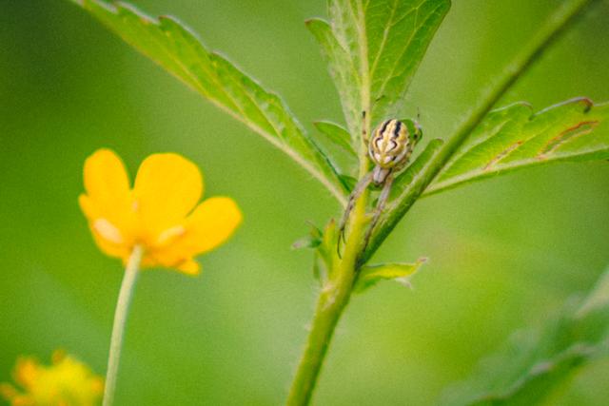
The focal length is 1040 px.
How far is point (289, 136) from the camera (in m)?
0.120
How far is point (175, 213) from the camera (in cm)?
13.3
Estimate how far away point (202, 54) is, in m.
0.121
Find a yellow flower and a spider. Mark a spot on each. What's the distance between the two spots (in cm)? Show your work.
Yellow flower: at (153, 210), depth ≈ 13.2 cm
Spider: at (386, 165), depth ≈ 11.6 cm
Difference in the image plane ≈ 2.9 cm
Depth difference = 13.2 - 11.6 = 1.6 cm
Total distance = √(difference in the image plane² + depth difference²) = √(2.9² + 1.6²) = 3.3 cm
